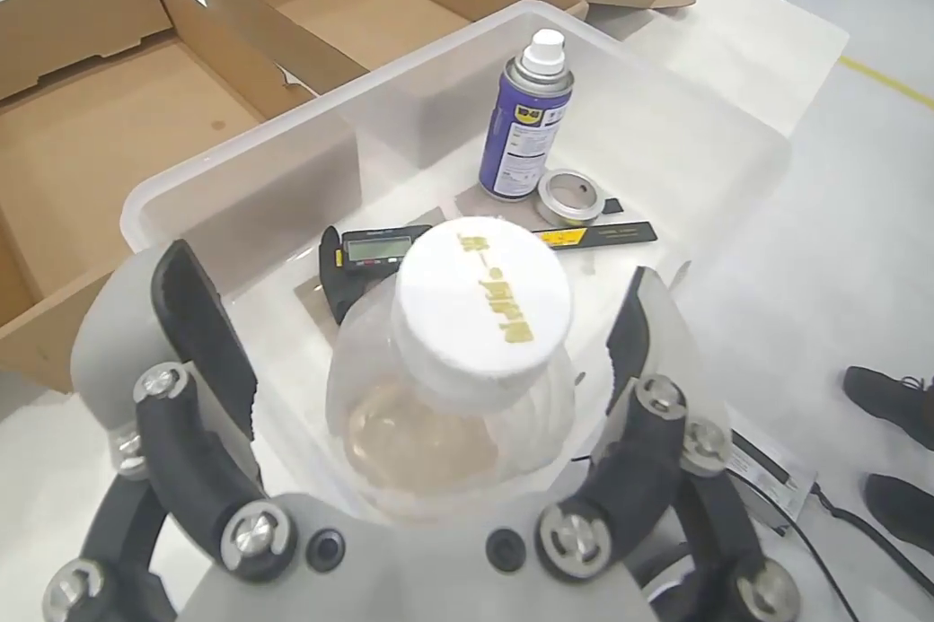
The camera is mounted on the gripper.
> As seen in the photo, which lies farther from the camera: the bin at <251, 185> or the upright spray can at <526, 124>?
the upright spray can
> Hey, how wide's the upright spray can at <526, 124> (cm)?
approx. 4 cm
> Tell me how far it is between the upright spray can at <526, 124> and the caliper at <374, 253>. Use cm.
approx. 12 cm
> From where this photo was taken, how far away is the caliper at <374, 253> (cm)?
approx. 27 cm
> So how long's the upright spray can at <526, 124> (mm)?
approx. 116 mm
